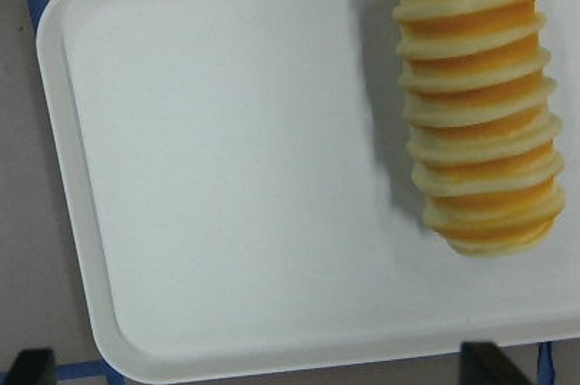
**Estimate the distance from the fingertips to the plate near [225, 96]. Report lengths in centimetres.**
18.5 cm

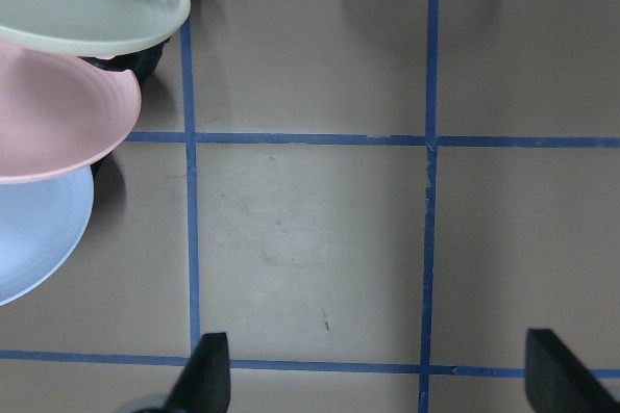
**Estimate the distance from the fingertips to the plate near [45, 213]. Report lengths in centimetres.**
41.4 cm

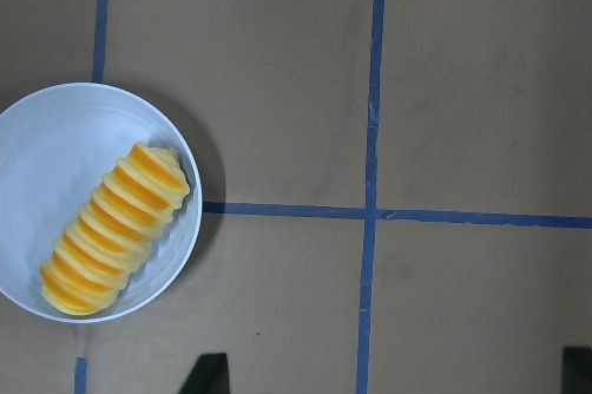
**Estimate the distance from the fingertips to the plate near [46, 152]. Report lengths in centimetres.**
43.1 cm

